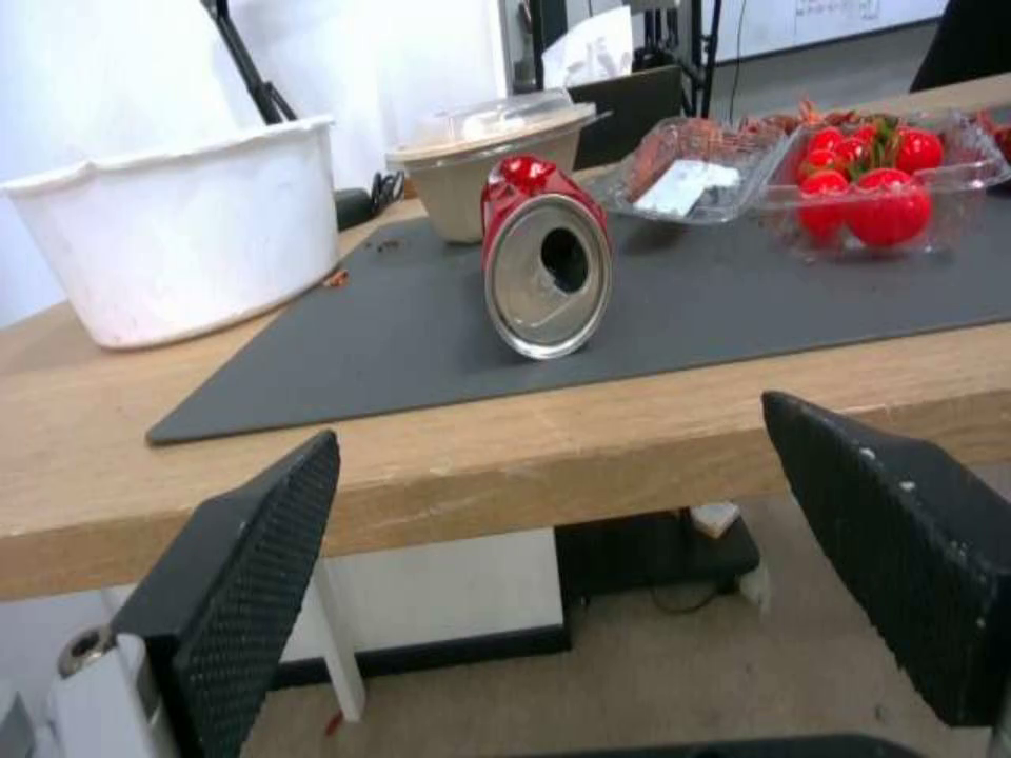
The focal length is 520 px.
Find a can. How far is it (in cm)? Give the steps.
Position in the image: (546, 254)
Opposite edges: (482, 259), (610, 253)
Apparent size = √((610 - 482)² + (259 - 253)²) = 128 px
Actual size ≈ 5.3 cm
Depth = focal length × actual size / apparent size = 520 × 5.3 / 128 = 21.5 cm
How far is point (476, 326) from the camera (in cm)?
27.6
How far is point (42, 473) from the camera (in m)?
0.231
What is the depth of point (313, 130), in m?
0.371
